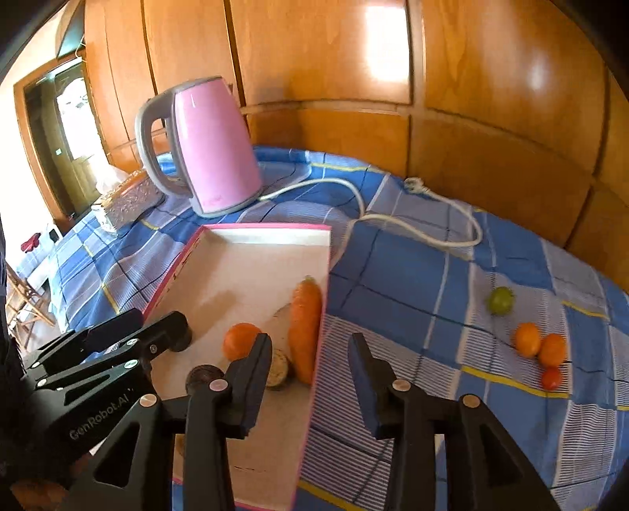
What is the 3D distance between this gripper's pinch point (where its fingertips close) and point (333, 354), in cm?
9.3

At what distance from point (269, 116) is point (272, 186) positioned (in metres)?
0.180

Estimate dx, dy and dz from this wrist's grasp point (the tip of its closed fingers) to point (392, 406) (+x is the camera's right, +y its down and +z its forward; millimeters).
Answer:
(27, 8, -60)

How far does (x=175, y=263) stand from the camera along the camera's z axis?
10.55 inches

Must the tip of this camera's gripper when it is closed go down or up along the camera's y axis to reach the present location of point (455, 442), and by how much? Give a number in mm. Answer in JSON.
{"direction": "down", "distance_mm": 17}

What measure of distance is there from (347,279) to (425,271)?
0.096 metres

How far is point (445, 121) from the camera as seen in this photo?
0.986 feet

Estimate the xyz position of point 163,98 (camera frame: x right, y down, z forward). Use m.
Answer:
(-0.212, -0.254, 0.234)

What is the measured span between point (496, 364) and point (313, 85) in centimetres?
51.8

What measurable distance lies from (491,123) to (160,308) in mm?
548

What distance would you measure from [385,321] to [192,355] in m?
0.197

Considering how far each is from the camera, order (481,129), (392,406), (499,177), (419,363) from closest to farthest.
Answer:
1. (392,406)
2. (419,363)
3. (481,129)
4. (499,177)

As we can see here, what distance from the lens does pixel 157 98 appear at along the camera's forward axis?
0.227 metres

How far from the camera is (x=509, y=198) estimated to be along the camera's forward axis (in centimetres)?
31.4

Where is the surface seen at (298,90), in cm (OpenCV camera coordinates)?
(-2.0, -36.1, 38.0)

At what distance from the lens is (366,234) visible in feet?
0.993

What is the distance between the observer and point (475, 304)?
0.228m

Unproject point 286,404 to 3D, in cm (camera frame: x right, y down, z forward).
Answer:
(-1.8, 10.7, 17.7)

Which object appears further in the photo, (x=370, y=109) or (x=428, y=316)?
(x=370, y=109)

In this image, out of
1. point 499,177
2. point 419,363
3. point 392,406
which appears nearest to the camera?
point 392,406

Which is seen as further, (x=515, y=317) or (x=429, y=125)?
(x=429, y=125)

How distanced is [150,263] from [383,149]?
17.65 inches

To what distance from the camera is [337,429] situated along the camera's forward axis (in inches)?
6.35

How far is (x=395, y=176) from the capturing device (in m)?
0.414

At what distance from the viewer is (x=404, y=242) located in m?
0.291

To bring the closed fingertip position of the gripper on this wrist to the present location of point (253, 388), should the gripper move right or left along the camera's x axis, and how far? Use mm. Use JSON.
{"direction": "left", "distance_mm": 21}
